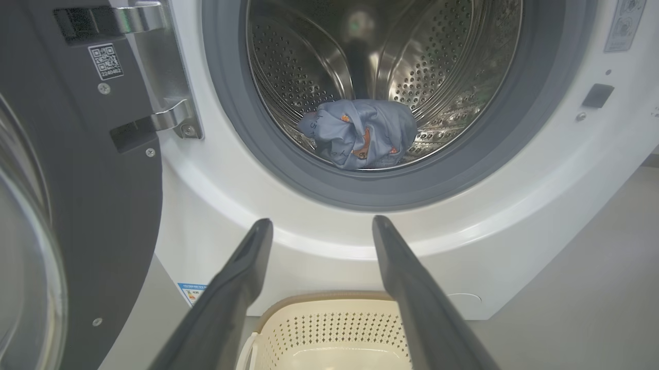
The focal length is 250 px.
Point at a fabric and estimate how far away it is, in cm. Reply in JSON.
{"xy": [362, 130], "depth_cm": 31.2}
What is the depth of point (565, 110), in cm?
23.0
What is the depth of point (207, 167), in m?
0.266
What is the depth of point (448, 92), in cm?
54.1
